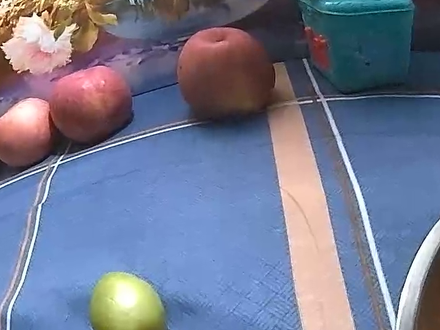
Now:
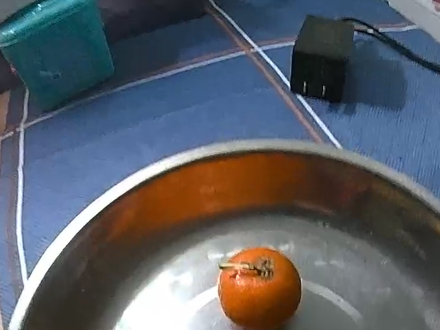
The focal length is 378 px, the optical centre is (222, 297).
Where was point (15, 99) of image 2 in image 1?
[294, 72]
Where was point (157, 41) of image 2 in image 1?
[436, 63]
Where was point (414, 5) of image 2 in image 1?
out of view
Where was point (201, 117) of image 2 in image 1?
out of view
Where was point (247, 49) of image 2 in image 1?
out of view
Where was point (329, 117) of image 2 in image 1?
out of view
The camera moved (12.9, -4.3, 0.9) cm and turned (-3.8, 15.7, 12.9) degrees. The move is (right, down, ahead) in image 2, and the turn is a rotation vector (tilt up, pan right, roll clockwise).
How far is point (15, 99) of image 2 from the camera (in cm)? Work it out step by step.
In image 1: (294, 72)
Lens distortion: too large to triangulate
Depth ≈ 27.6 cm
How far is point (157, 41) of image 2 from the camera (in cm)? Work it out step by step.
In image 1: (436, 63)
Lens distortion: too large to triangulate
Depth ≈ 28.1 cm
